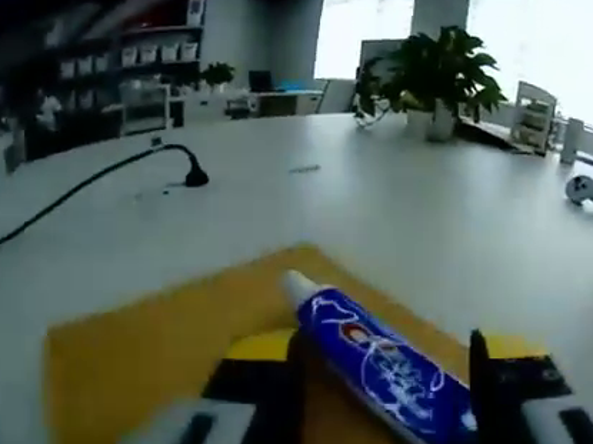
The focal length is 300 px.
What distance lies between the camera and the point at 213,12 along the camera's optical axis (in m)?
3.790

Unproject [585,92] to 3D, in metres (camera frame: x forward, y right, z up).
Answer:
(1.241, 2.001, 0.954)

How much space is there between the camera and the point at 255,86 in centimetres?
291.0

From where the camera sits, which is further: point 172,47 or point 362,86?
point 172,47

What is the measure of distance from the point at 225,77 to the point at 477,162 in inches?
111.93

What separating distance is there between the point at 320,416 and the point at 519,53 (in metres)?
2.703

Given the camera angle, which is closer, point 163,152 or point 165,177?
point 165,177

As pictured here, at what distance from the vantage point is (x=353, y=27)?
3197 mm

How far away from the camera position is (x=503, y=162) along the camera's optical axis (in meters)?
0.643

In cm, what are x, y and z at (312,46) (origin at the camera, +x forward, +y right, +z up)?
(388.9, 10.1, 256.1)

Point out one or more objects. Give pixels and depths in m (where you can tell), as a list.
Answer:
- potted plant (437, 77): 0.728 m
- blue toothpaste tube (387, 373): 0.107 m
- wide white bench (359, 199): 0.383 m
- black cable (196, 177)
- yellow board (146, 356): 0.136 m

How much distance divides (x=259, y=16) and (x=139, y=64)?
6.842ft

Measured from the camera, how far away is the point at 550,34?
52.17 inches

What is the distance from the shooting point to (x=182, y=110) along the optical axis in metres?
2.542

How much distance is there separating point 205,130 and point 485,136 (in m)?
0.945

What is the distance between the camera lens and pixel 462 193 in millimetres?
415

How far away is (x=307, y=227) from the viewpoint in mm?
311
